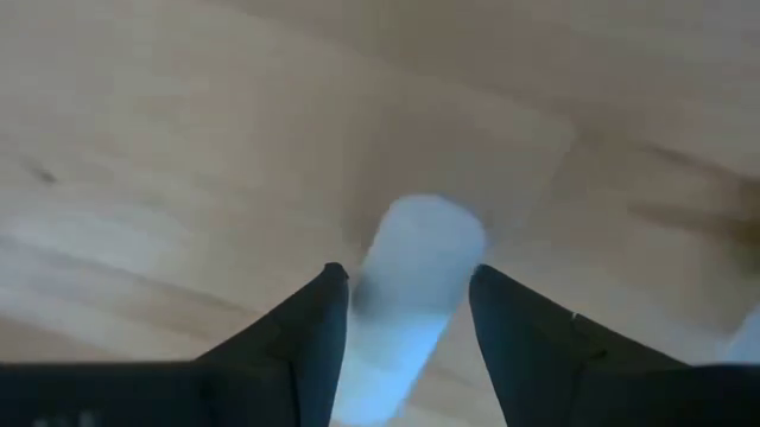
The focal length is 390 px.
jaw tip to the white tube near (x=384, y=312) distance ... 1.7 centimeters
